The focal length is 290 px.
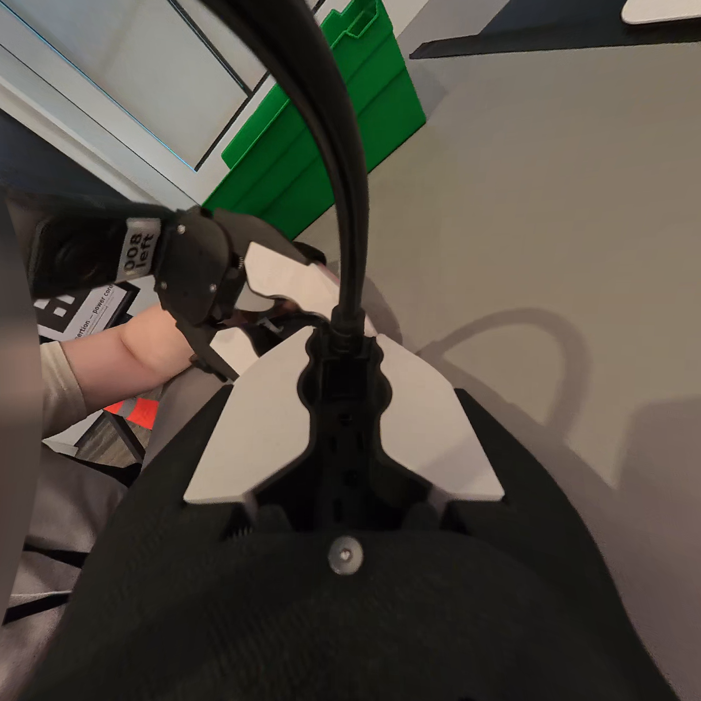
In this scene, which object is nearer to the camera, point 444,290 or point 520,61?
point 444,290

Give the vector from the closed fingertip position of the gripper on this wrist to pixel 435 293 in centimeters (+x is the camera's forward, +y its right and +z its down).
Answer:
(4.3, 5.6, -3.0)

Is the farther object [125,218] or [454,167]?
[454,167]

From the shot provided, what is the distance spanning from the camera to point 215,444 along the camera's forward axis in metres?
0.075

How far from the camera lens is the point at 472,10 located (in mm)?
349

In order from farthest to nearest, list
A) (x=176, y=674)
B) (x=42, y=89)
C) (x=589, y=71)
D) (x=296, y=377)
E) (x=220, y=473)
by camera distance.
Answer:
1. (x=42, y=89)
2. (x=589, y=71)
3. (x=296, y=377)
4. (x=220, y=473)
5. (x=176, y=674)

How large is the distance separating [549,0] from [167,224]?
1.213 ft

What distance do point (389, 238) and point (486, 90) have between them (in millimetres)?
155

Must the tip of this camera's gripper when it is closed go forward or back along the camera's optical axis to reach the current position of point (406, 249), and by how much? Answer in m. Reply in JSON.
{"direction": "forward", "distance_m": 0.081}

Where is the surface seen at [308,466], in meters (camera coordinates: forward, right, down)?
(0.071, -0.010, 0.028)

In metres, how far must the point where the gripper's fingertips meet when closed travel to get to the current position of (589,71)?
0.236

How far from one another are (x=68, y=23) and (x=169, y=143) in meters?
0.687

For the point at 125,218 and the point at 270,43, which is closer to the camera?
the point at 270,43

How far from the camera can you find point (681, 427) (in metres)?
0.095

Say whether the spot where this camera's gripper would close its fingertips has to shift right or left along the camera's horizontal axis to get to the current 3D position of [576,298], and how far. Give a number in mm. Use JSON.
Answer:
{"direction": "right", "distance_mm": 104}

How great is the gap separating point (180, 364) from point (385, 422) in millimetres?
425

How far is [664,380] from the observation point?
0.103 meters

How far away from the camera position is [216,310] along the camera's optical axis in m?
0.194

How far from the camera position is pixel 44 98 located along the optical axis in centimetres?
182.9

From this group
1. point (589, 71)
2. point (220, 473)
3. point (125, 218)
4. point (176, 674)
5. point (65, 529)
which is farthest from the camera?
point (65, 529)

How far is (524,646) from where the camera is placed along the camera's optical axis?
4.1cm

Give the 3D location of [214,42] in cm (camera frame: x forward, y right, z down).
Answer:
(196.1, -90.9, -205.1)

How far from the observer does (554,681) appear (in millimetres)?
38

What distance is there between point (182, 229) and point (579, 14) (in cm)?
33.1

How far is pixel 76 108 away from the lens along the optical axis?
1.956 metres

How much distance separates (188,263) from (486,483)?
0.667 feet

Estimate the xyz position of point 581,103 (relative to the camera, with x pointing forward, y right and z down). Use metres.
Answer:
(0.181, 0.143, -0.153)
